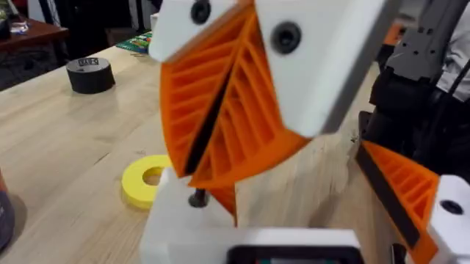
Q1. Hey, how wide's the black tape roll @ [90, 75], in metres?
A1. 0.086 m

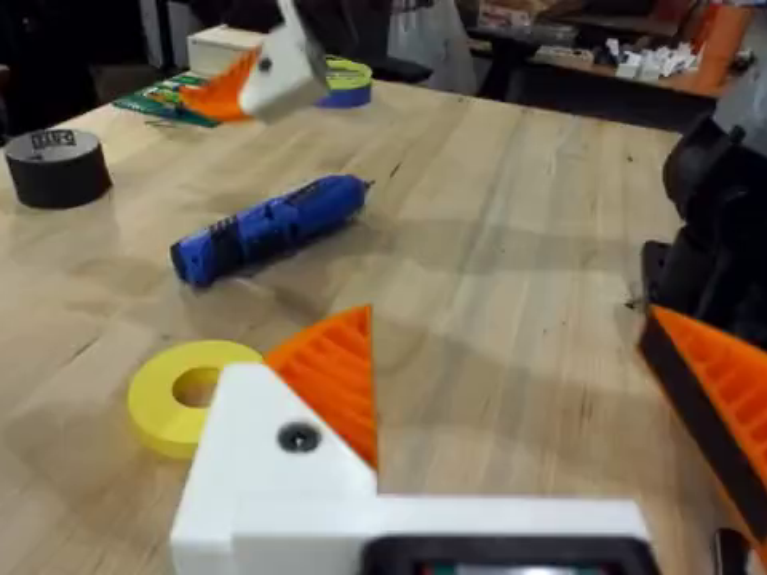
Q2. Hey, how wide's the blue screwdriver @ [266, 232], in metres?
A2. 0.049 m

